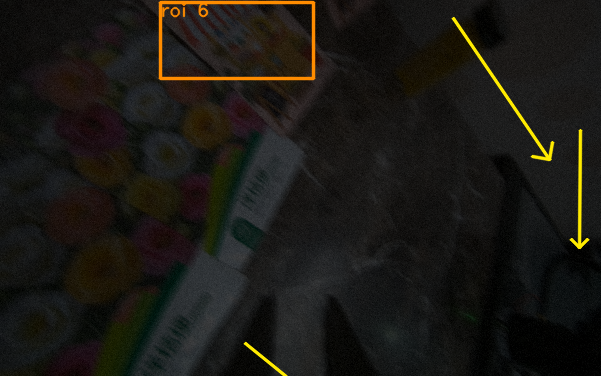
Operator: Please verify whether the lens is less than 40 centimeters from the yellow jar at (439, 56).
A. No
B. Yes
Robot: B
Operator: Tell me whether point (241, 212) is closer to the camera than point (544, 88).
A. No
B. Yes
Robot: B
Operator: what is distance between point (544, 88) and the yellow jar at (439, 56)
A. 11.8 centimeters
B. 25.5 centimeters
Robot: B
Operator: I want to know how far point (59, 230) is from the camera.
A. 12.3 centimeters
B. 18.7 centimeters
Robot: A
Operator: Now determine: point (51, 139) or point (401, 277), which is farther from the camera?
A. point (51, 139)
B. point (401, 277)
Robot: B
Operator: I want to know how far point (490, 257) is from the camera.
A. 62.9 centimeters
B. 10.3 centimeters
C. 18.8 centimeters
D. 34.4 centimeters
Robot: D
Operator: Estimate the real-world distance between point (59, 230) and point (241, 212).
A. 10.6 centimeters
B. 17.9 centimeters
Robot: A
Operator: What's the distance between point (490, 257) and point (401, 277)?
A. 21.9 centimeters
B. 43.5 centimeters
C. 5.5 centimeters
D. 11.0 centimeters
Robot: A
